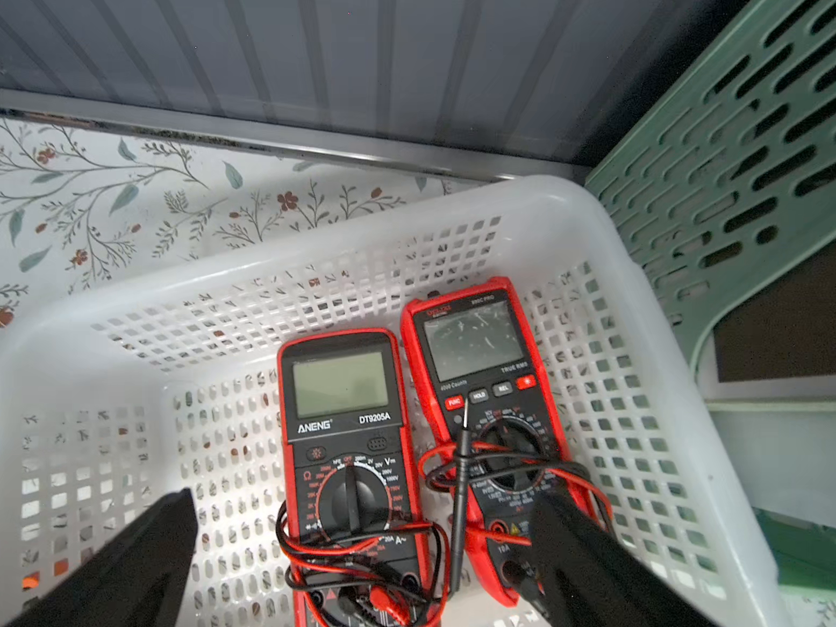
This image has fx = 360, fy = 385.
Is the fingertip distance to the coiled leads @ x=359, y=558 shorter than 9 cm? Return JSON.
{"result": false}
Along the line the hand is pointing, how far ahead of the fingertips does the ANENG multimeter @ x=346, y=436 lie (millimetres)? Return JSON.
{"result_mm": 117}
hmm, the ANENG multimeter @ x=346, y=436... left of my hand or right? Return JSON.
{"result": "left"}
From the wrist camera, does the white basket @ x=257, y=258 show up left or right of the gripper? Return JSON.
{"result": "left"}
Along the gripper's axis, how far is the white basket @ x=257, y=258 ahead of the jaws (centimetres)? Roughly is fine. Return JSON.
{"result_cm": 13}
